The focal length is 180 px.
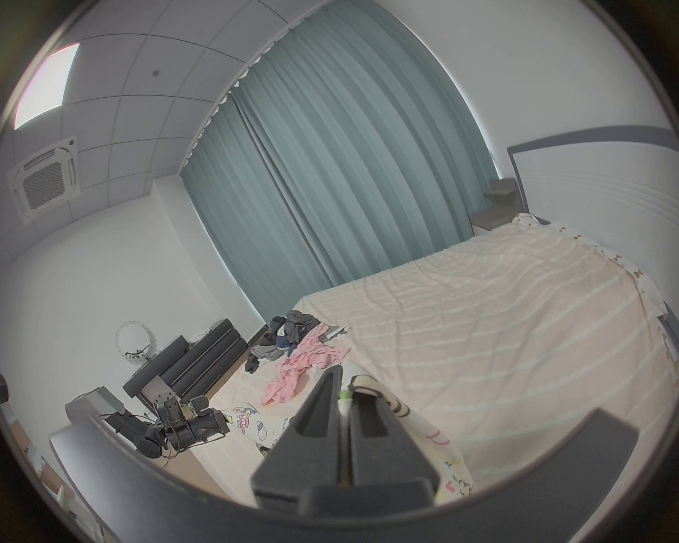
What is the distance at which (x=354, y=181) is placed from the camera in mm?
1400

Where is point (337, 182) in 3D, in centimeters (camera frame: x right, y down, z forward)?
(-1.5, -74.8, 144.8)

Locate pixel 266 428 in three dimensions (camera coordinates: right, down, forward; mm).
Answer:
(-106, 229, 204)

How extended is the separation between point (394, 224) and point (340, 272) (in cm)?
70.2

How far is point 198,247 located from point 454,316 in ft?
9.81

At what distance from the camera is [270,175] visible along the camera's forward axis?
1.63m

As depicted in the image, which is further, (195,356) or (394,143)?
(195,356)

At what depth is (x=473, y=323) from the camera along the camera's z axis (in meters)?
0.51

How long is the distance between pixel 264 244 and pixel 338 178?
117.9cm

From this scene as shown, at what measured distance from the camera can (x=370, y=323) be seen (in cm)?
85.3

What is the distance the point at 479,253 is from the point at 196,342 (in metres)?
2.97

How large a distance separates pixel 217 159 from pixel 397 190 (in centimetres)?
214.0

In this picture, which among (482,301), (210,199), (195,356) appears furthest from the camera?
(210,199)

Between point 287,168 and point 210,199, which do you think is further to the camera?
point 210,199

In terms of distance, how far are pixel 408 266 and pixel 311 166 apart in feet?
3.84

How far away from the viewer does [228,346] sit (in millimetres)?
2210

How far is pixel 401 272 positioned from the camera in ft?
3.88

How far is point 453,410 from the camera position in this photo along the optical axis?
0.32 metres

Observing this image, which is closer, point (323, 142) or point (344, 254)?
point (323, 142)

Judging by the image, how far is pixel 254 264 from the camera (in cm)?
228.5

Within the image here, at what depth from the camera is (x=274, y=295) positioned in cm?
242.2

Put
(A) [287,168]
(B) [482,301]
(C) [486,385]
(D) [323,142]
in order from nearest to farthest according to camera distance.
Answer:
1. (C) [486,385]
2. (B) [482,301]
3. (D) [323,142]
4. (A) [287,168]

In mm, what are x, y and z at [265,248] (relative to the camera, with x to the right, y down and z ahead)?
(-889, -271, 2093)
